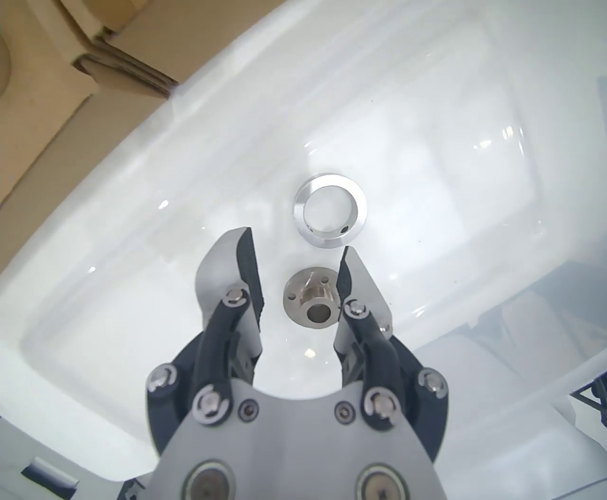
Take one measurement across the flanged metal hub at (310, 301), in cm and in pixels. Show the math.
True size ~ 4.7 cm
Edges: (308, 267), (313, 328)
Size in pixels = sqrt((313 - 308)**2 + (328 - 267)**2) = 61 px
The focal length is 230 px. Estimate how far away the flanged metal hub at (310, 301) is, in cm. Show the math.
Distance = focal length * true size / size in pixels = 230 * 4.7 / 61 = 17.7 cm
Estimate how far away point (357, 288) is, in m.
0.101
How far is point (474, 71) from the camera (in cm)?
13.1
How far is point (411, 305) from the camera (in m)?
0.198
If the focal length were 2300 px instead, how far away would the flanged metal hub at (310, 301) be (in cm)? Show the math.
Distance = focal length * true size / size in pixels = 2300 * 4.7 / 61 = 177.2 cm
